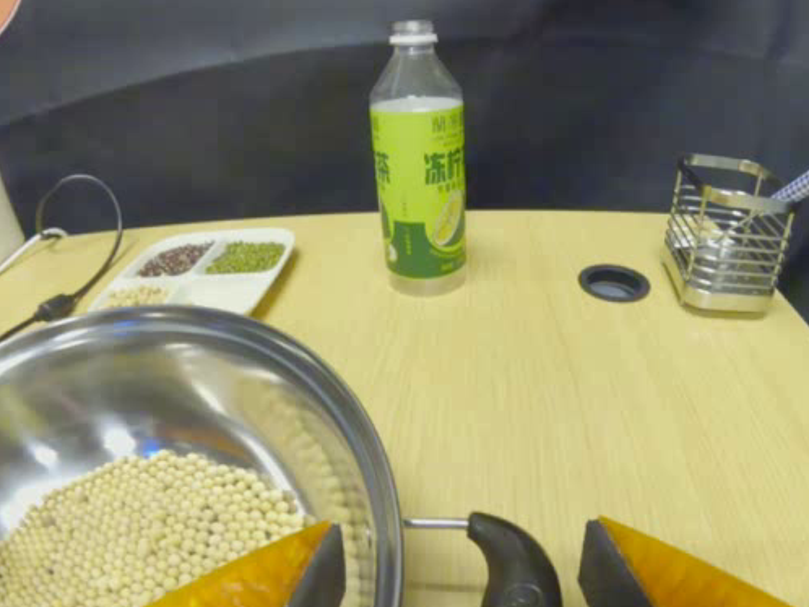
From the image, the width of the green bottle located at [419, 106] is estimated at six centimetres.
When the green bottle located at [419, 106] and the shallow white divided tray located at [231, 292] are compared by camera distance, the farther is the shallow white divided tray.
